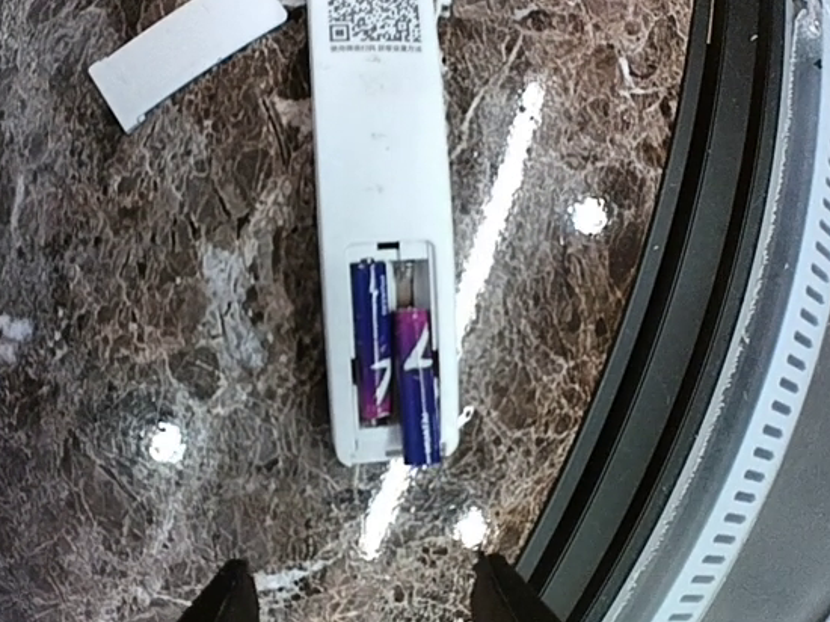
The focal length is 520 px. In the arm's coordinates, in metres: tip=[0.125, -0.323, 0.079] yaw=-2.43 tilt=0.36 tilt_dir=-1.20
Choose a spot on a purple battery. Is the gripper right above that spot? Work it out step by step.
Purple battery: at (412, 323)
Going straight down, the gripper lands at: (338, 459)
Offset right in the image: about 0.019 m
Offset up in the image: about 0.045 m
Image right, in the arm's axes = (cos(yaw), sin(yaw)) = (cos(-2.43), sin(-2.43)) = (-0.757, -0.653)
Image up, in the arm's axes = (-sin(yaw), cos(yaw)) = (0.653, -0.757)
Move = offset right * image right + offset up * image up = 0.019 * (-0.757, -0.653) + 0.045 * (0.653, -0.757) = (0.015, -0.046) m
Goal = tip + move = (0.125, -0.323) + (0.015, -0.046) = (0.140, -0.369) m
Distance to move = sqrt(0.015^2 + (-0.046)^2) = 0.048 m
Lined up (within 0.02 m)? 0.048 >= 0.02, so no
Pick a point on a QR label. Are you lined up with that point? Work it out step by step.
QR label: at (375, 9)
Going straight down, the gripper lands at: (338, 459)
Offset right in the image: about 0.012 m
Offset up in the image: about 0.131 m
Image right, in the arm's axes = (cos(yaw), sin(yaw)) = (cos(-2.43), sin(-2.43)) = (-0.757, -0.653)
Image up, in the arm's axes = (-sin(yaw), cos(yaw)) = (0.653, -0.757)
Move = offset right * image right + offset up * image up = 0.012 * (-0.757, -0.653) + 0.131 * (0.653, -0.757) = (0.076, -0.107) m
Goal = tip + move = (0.125, -0.323) + (0.076, -0.107) = (0.201, -0.430) m
Distance to move = sqrt(0.076^2 + (-0.107)^2) = 0.131 m
Lined up (within 0.02 m)? 0.131 >= 0.02, so no
